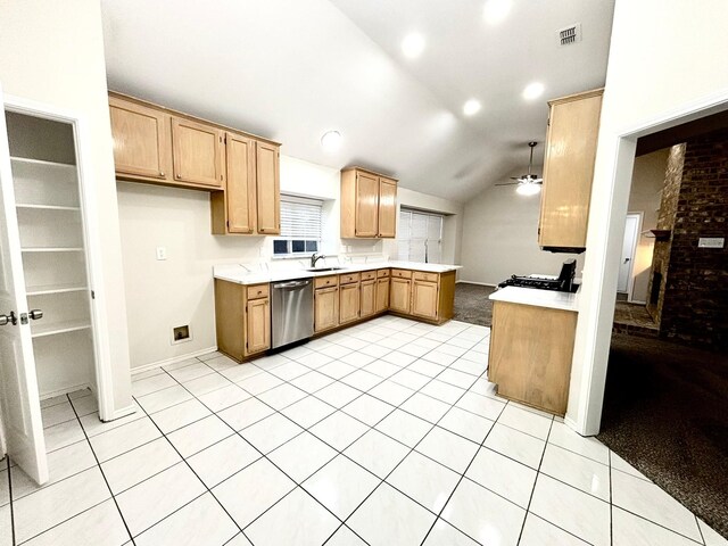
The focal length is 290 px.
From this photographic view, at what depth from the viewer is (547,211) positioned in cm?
235

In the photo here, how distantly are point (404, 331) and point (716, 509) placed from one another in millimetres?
3015

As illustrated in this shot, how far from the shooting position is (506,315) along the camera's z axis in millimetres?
2490

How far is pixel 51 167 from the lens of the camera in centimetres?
220

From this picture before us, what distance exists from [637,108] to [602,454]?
7.07 feet

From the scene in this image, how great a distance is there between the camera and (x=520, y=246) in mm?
7625

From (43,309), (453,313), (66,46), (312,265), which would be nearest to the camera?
(66,46)

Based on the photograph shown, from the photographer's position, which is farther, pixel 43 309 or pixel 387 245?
pixel 387 245

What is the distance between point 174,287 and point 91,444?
4.86 ft

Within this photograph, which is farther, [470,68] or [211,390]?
[470,68]

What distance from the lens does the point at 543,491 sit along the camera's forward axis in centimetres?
157

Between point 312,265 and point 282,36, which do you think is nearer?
point 282,36

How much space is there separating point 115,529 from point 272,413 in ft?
3.28

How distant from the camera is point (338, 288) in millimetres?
4004

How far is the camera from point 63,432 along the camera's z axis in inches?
77.0

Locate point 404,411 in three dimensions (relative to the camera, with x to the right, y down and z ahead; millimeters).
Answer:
(320, 1094, 2266)

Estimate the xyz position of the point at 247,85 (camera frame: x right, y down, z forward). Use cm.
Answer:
(-113, -181, 277)

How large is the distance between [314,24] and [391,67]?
1.06m

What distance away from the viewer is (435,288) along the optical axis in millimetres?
4414

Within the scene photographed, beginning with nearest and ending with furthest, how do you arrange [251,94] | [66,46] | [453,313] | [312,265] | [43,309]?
[66,46]
[43,309]
[251,94]
[312,265]
[453,313]

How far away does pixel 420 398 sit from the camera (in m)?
2.45

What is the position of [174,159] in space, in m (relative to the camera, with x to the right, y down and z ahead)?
(-1.70, -1.02, 2.57)

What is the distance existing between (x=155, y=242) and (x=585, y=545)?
3710 millimetres
